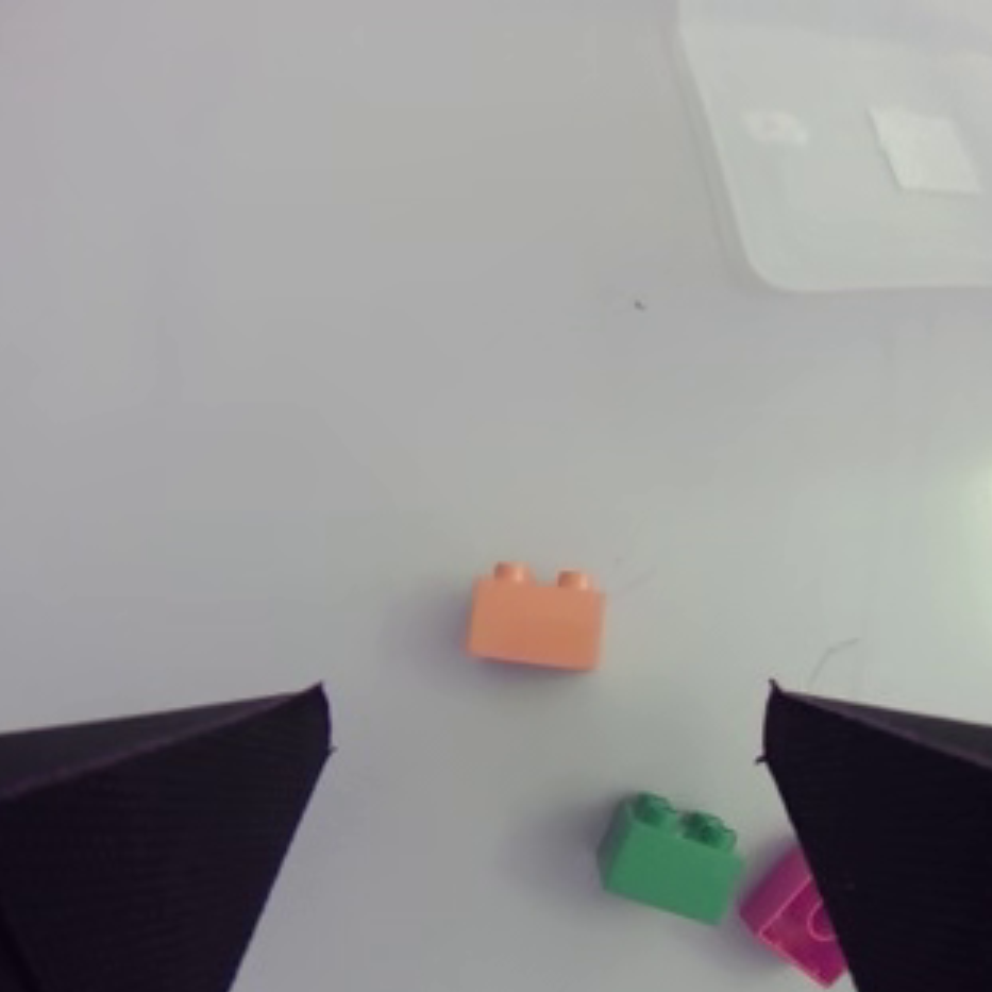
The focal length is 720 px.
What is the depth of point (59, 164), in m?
0.238
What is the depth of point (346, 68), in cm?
24.0
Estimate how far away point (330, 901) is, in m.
0.186
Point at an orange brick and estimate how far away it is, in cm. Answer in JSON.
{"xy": [540, 623], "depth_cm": 17.0}
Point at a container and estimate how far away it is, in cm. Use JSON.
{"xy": [958, 161], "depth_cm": 22.9}
